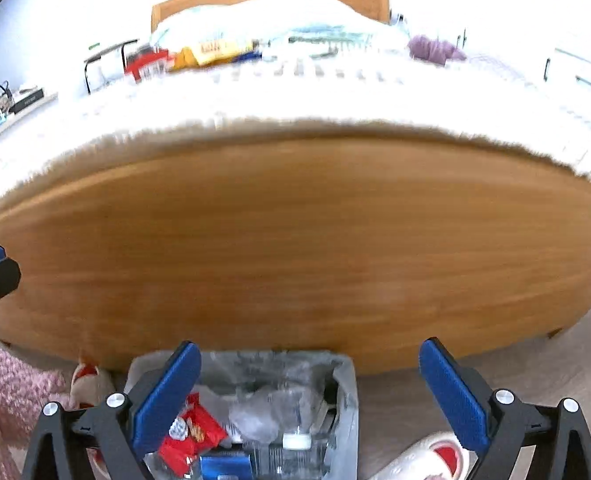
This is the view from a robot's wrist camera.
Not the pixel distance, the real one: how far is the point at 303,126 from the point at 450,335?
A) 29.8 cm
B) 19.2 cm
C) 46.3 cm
A
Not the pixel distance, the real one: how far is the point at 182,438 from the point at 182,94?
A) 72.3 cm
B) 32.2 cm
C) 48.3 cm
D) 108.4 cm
B
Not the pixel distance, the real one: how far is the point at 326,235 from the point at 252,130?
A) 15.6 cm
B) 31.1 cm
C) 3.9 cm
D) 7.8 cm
D
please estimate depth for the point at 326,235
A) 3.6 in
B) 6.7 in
B
